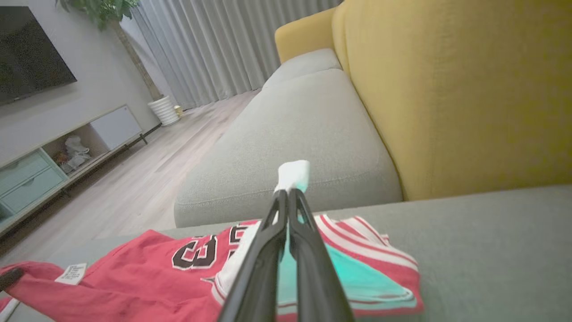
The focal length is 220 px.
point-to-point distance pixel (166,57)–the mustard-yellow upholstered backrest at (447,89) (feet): 14
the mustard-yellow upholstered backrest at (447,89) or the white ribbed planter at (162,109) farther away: white ribbed planter
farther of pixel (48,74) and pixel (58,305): pixel (48,74)
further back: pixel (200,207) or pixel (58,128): pixel (58,128)
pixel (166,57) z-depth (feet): 12
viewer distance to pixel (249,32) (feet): 11
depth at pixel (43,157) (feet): 6
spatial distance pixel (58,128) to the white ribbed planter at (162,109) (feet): 4
